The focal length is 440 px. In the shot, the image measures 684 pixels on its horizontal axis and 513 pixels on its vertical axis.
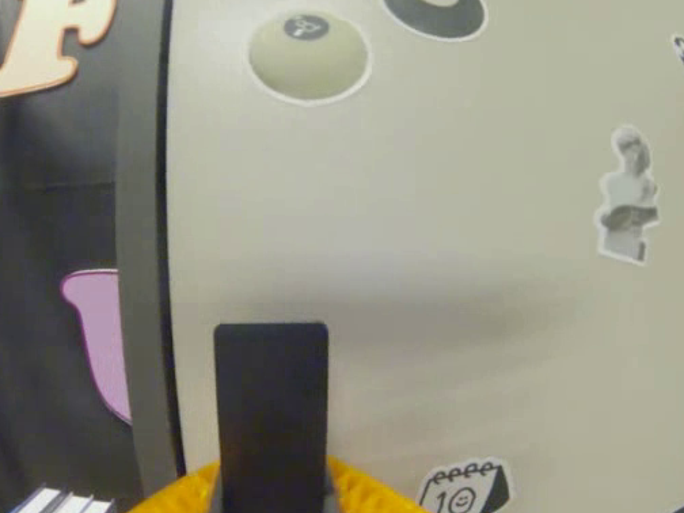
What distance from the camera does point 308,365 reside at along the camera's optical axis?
0.11 m

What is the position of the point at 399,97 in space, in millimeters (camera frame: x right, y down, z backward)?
(21, -62, -143)

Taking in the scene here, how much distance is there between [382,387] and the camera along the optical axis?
140 millimetres

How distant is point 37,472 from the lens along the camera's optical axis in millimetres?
510

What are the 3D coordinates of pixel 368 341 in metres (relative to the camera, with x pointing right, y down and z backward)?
(0.009, 0.031, -0.140)

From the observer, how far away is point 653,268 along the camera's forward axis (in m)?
0.15

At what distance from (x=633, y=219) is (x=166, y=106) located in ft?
0.59

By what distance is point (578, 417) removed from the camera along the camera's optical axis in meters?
0.15

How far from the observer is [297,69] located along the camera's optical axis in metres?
0.14

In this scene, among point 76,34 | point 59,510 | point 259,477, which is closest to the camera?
point 259,477

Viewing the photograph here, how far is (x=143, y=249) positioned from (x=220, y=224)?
0.03m

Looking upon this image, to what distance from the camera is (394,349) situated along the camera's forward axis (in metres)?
0.14

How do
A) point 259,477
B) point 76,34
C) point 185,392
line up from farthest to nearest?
point 76,34
point 185,392
point 259,477

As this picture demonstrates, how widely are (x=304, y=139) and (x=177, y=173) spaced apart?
0.143 ft

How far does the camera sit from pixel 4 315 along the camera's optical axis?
51.4cm

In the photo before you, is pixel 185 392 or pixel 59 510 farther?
pixel 59 510

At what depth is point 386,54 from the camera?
143mm

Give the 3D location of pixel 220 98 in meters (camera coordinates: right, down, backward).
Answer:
(-0.039, -0.062, -0.139)

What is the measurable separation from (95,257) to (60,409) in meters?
0.27

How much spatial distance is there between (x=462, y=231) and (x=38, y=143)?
63.8cm

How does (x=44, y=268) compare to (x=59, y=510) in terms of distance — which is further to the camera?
(x=44, y=268)

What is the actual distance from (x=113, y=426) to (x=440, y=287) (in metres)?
0.60

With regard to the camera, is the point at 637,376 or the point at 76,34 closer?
the point at 637,376
